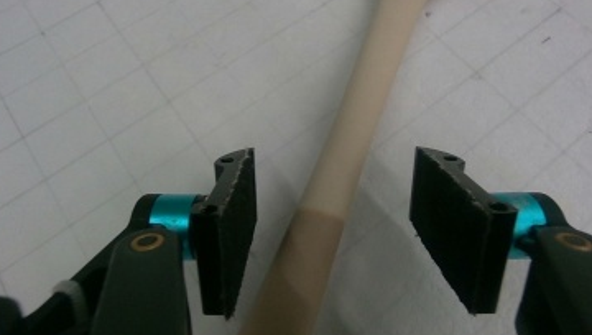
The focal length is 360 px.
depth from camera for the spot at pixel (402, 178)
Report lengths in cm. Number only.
11.5
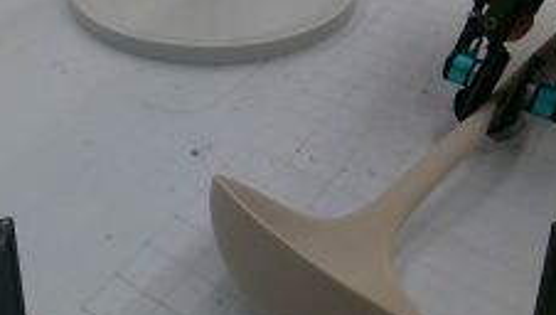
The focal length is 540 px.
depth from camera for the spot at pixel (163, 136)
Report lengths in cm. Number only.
27.7
